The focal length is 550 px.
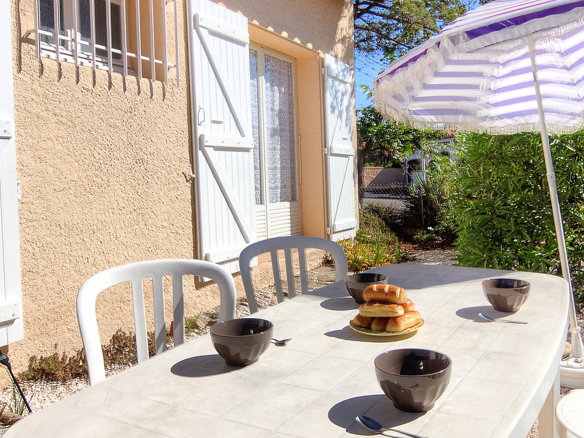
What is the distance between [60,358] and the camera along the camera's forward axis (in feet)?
11.4

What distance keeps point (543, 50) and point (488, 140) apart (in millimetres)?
1727

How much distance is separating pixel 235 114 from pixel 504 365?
147 inches

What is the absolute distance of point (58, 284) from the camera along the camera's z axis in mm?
3481

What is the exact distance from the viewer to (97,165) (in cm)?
368

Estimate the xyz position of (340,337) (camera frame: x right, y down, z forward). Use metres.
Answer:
(0.15, 0.35, 1.64)

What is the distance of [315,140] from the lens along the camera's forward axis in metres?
6.22

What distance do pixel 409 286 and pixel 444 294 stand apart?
20 cm

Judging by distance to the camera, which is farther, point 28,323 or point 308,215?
point 308,215

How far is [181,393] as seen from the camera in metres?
1.30

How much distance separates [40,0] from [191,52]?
1.12 meters

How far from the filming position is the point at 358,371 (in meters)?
1.37

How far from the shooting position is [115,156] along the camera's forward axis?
3808 millimetres

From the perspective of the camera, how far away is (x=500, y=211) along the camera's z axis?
463 cm

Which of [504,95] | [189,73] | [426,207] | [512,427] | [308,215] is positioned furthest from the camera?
[426,207]

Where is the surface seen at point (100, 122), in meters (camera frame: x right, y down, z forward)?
(-1.23, -0.64, 3.68)

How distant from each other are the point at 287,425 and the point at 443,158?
254 inches

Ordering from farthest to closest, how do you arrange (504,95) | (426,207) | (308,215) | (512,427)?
(426,207), (308,215), (504,95), (512,427)

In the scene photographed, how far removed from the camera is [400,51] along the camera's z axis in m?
9.33

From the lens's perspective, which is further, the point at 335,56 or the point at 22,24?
the point at 335,56

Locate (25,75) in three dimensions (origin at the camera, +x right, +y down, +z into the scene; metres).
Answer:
(-1.48, -0.81, 3.22)

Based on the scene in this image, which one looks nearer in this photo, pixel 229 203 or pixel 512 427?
pixel 512 427

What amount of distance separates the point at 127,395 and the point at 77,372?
225 cm
